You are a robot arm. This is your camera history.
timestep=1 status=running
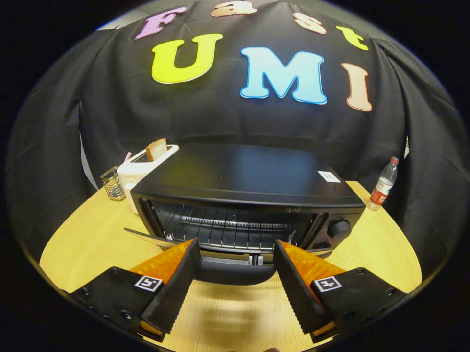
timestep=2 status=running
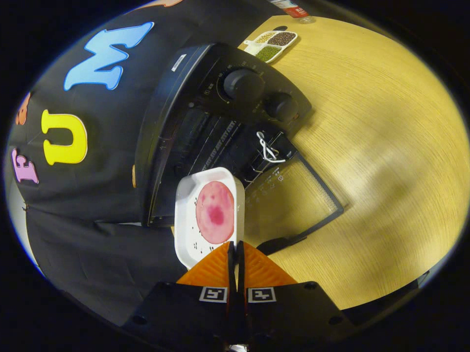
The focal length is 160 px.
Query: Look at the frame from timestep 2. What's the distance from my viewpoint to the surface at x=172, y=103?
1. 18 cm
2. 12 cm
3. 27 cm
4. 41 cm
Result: 2
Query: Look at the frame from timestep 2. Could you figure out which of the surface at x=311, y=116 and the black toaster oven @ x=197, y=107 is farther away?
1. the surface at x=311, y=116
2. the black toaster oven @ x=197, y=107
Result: 1
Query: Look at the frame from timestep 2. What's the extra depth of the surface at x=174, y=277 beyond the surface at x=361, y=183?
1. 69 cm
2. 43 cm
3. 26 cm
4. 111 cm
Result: 2
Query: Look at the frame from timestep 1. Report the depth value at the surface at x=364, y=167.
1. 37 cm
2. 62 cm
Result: 2
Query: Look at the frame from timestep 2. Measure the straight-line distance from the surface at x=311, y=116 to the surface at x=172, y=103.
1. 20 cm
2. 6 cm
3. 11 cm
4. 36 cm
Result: 1
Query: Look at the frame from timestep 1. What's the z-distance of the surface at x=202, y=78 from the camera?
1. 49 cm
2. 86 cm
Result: 1
